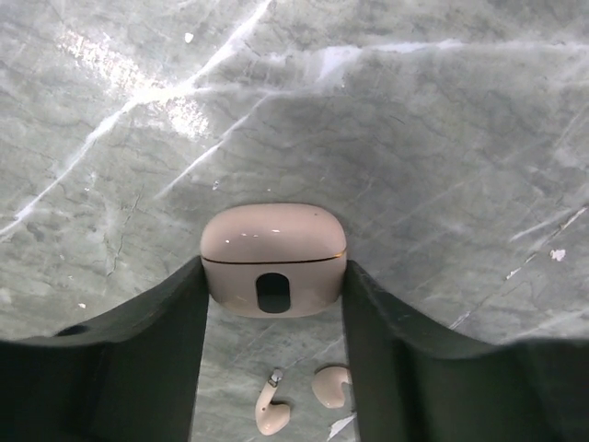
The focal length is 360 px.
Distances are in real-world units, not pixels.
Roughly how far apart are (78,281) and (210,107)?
0.099m

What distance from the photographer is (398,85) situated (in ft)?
0.395

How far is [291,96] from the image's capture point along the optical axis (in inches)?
4.81

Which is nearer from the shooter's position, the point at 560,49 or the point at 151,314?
the point at 151,314

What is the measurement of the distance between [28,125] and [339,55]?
0.368ft

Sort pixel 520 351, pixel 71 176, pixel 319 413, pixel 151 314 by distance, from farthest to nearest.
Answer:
pixel 319 413 > pixel 71 176 > pixel 151 314 > pixel 520 351

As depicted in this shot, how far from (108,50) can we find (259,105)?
0.052m

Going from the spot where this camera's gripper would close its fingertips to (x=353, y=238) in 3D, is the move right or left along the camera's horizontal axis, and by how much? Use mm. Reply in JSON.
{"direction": "right", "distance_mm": 30}

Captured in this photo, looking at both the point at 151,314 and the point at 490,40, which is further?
the point at 490,40

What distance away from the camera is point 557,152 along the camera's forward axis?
13.0 centimetres

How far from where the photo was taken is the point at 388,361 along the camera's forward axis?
7.9cm

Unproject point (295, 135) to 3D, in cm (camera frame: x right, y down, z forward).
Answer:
(0.1, -3.1, 12.8)

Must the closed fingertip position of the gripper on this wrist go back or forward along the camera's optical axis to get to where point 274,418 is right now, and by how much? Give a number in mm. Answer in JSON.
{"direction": "forward", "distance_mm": 34}

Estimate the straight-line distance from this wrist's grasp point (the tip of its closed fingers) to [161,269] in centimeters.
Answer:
5.1

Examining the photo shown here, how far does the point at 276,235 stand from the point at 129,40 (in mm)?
79

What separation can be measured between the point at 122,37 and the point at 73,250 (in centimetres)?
8.8

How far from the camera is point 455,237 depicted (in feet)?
0.477

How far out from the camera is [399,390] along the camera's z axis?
7.1cm

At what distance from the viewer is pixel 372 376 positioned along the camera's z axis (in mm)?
93

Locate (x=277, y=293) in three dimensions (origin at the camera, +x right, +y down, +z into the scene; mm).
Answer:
(-6, 25, 131)

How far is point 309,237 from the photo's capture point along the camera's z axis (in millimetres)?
124

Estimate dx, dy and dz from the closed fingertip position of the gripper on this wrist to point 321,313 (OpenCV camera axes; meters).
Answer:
(0.019, 0.023, 0.015)

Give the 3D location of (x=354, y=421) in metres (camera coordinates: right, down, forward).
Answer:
(0.034, 0.109, 0.197)

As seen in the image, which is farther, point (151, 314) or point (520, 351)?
point (151, 314)

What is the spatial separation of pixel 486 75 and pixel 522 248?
0.239 ft

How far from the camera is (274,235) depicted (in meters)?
0.124

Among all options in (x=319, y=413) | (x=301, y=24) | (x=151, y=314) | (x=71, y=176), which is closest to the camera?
(x=151, y=314)
